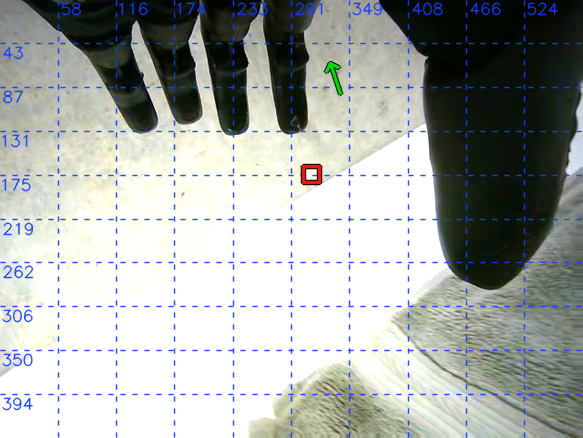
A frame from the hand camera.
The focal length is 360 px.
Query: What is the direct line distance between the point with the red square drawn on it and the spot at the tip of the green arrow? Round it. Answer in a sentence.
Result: Between the point with the red square drawn on it and the spot at the tip of the green arrow, the distance is 20 cm.
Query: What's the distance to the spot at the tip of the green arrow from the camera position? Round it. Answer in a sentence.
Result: The depth of the spot at the tip of the green arrow is 64 cm.
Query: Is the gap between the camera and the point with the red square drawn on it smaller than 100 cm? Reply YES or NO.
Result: YES
